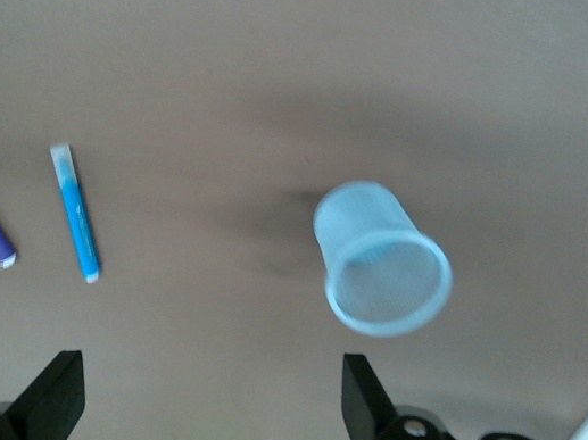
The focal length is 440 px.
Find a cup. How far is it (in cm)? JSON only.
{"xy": [387, 271], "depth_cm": 39.3}
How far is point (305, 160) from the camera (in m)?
0.382
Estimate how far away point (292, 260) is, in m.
0.425
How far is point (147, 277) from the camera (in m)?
0.433
